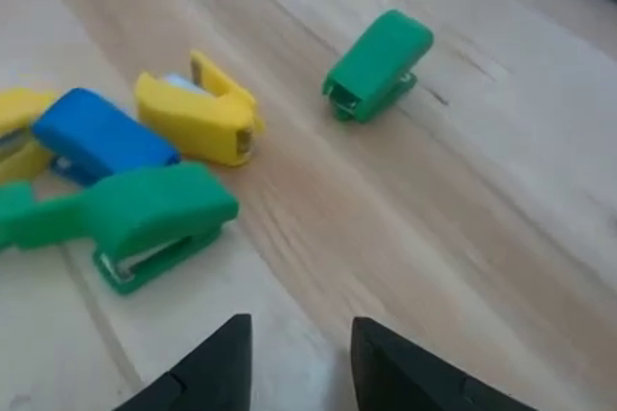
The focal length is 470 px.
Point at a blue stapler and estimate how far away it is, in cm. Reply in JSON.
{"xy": [105, 145], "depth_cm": 12.4}
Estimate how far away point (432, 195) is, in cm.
14.5
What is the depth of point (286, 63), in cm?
17.6
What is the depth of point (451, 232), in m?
0.138
